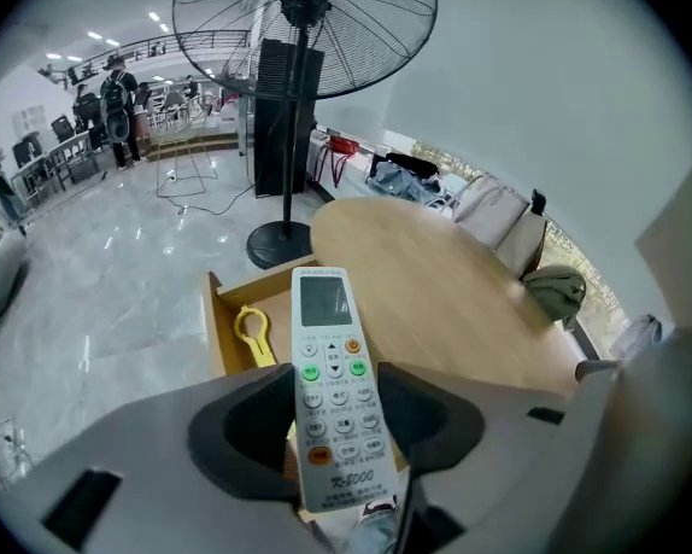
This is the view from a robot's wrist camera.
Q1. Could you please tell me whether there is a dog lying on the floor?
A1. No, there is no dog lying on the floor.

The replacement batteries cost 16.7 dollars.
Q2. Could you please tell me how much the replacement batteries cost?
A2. 16.7 dollars

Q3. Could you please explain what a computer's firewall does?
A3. A firewall monitors network traffic and blocks connections that are not allowed by its rules.

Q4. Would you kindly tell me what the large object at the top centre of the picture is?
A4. It is a black standing fan with a round wire cage.

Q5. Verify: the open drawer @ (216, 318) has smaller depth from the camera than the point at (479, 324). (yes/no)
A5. yes

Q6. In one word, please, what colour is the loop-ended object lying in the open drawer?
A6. Yellow

